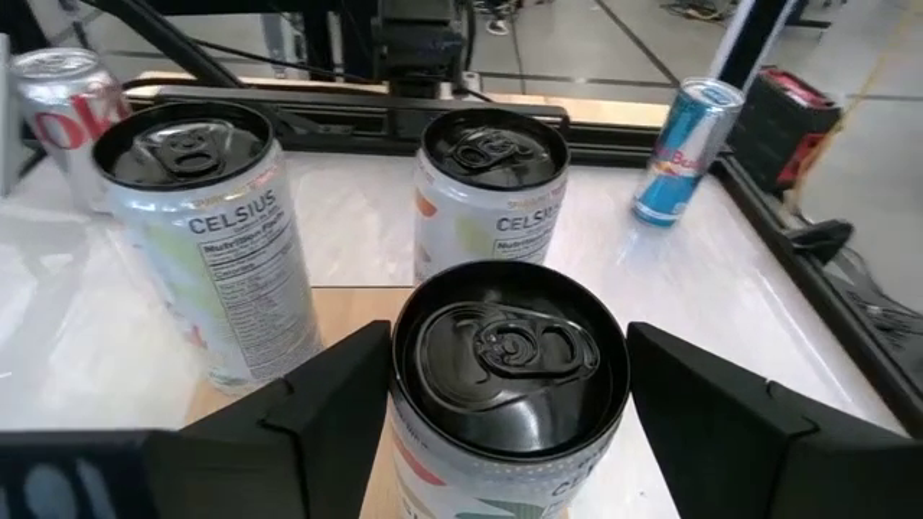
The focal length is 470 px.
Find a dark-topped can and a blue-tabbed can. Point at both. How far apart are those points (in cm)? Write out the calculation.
Dark-topped can: at (511, 375), depth ≈ 9.6 cm
Blue-tabbed can: at (710, 100), depth ≈ 39.8 cm
Gap in the image plane ≈ 25.6 cm
Depth gap = 39.8 − 9.6 = 30.2 cm
Total distance = √(gap in the image plane² + depth gap²) = √(25.6² + 30.2²) = 39.6 cm
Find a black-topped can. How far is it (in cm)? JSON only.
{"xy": [191, 163], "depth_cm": 14.9}
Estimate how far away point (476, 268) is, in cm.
11.7
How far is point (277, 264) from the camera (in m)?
0.178
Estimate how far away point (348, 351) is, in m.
0.085
